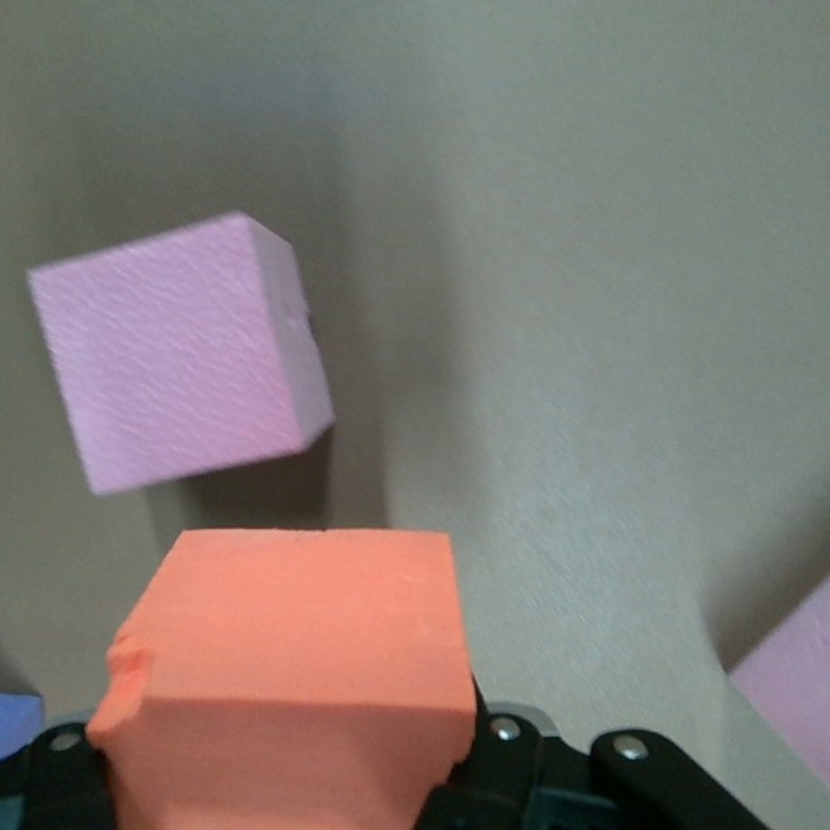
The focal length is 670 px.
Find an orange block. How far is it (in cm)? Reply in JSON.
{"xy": [291, 690], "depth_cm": 10.4}
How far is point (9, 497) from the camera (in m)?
0.25
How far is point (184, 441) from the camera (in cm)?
17.0
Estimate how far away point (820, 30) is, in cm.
19.7
